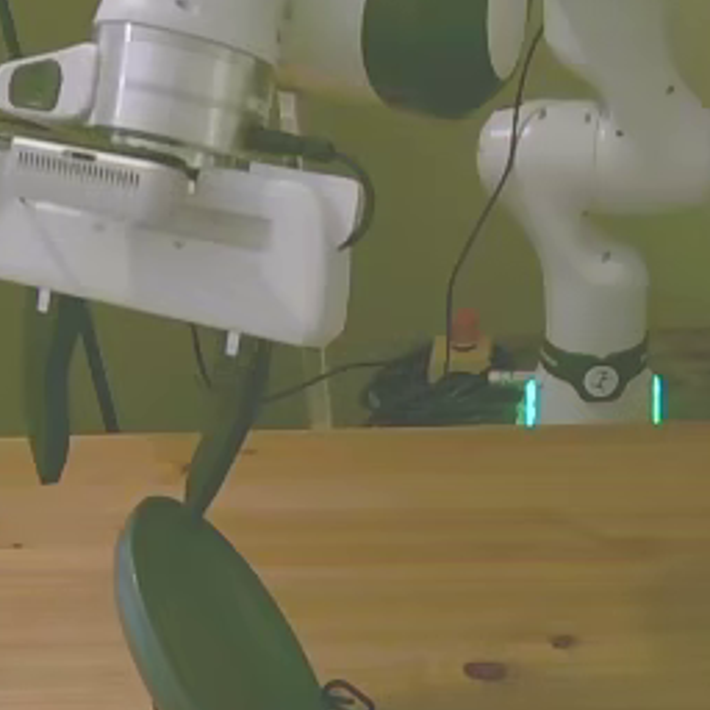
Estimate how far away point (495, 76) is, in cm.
54.3
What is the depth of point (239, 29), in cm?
48.8
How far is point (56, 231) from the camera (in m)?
0.531
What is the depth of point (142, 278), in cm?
52.1
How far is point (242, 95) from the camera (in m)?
0.498
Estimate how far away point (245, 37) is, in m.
0.491
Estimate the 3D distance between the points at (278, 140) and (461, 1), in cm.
10.9
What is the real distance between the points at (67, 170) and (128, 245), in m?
0.051
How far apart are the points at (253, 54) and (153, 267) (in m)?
0.110
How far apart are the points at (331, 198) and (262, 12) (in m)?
0.091
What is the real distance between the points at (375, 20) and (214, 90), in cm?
9.1
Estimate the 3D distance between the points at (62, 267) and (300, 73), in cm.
16.1
